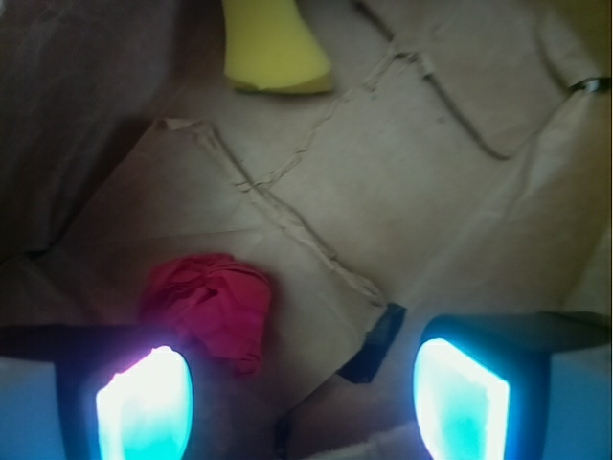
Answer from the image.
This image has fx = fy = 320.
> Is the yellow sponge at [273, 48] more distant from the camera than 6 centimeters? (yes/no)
yes
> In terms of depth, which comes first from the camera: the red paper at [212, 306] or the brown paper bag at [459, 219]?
the red paper
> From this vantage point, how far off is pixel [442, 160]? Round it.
18 centimeters
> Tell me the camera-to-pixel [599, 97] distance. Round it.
15 centimeters
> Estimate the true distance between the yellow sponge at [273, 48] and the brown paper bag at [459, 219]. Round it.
14 centimeters
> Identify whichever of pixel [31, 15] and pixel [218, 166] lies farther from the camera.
pixel [218, 166]
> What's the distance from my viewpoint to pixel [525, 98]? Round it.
17 centimeters
